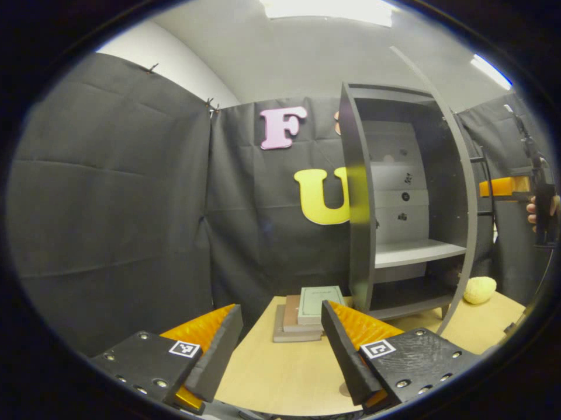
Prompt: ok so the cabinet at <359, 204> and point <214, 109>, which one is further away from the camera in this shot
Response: point <214, 109>

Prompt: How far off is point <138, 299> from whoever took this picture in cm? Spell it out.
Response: forty-nine centimetres

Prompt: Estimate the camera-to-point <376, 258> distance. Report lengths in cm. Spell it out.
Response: fifty centimetres

